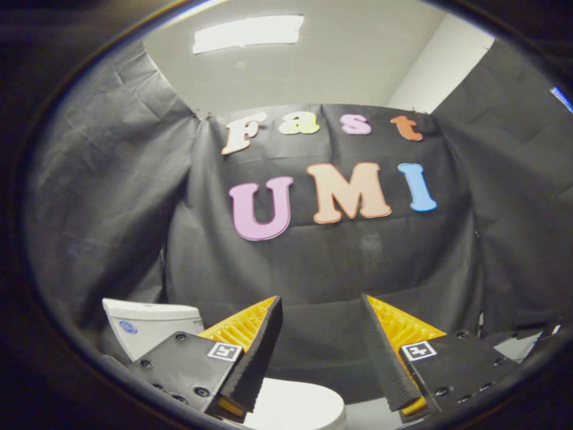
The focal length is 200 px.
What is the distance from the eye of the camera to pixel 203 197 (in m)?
0.927

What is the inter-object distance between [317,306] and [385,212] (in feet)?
1.655

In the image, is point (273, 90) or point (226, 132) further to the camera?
point (273, 90)

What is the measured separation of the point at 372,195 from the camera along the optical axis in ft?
2.495

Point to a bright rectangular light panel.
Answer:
(248, 33)

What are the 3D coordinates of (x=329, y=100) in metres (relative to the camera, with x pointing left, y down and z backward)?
(-0.459, -1.700, -2.057)

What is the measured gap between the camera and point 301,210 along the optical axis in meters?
0.798

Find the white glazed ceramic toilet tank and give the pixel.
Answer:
(146, 326)

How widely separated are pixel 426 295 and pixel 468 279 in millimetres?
245

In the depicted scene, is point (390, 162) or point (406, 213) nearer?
point (406, 213)

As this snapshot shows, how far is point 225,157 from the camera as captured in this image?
1.019m

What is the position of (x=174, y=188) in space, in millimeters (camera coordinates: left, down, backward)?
(595, -160, -897)

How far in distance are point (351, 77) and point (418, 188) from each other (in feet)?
6.417

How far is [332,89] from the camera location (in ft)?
6.196

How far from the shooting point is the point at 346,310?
612 mm

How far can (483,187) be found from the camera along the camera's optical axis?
619 millimetres

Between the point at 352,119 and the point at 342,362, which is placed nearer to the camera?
the point at 342,362

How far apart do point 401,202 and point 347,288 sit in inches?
19.15

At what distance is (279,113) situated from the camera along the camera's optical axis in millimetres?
1110

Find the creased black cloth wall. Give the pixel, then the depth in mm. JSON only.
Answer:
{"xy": [327, 269], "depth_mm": 696}
